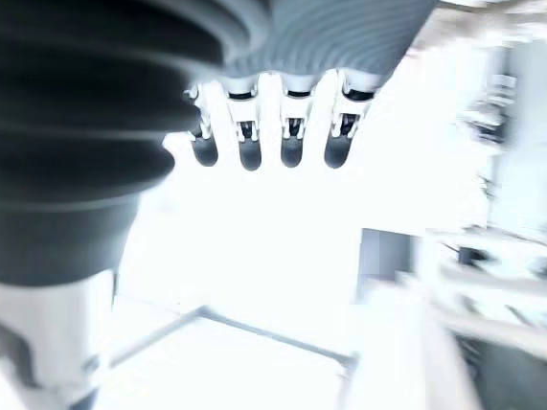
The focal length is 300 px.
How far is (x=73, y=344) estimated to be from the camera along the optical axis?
0.249 ft

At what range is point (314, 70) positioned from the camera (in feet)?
0.324

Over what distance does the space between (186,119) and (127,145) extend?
14 millimetres

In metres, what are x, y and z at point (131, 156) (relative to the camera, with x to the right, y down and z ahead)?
(-0.032, -0.011, 0.066)

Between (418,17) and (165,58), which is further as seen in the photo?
(418,17)

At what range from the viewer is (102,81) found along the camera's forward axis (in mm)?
55

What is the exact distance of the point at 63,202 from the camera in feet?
0.197

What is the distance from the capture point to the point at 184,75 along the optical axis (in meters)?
0.066

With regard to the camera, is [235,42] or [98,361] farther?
[98,361]

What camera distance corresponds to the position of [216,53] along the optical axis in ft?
0.222

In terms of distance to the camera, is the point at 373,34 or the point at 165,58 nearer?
the point at 165,58

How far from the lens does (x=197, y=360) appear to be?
119.9cm

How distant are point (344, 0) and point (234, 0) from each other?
0.028 metres

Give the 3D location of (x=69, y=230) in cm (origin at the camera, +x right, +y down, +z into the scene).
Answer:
(-4.6, 0.6, 6.5)

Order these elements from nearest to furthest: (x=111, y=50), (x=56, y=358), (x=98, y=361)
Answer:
1. (x=111, y=50)
2. (x=56, y=358)
3. (x=98, y=361)

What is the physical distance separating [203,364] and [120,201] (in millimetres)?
1295

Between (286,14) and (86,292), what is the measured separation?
8.4 centimetres

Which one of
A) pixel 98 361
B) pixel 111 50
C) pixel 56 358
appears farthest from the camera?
pixel 98 361

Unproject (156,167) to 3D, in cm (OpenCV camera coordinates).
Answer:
(-2.8, -0.9, 7.0)

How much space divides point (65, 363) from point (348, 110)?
12.6 centimetres

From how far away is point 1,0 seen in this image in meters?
0.042

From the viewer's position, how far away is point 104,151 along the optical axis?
62mm
